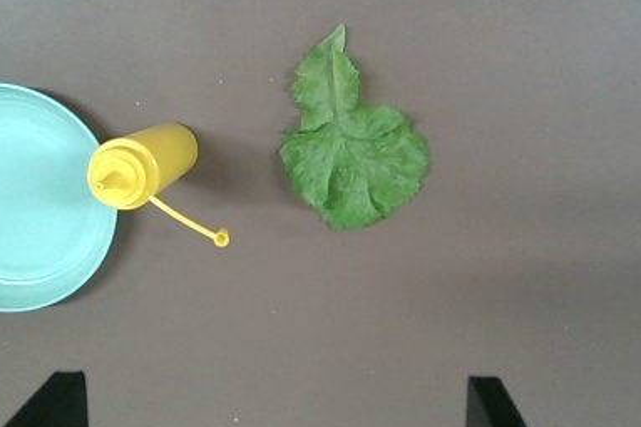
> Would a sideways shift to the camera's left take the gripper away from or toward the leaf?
away from
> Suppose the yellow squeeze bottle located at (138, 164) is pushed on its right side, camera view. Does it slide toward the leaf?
no
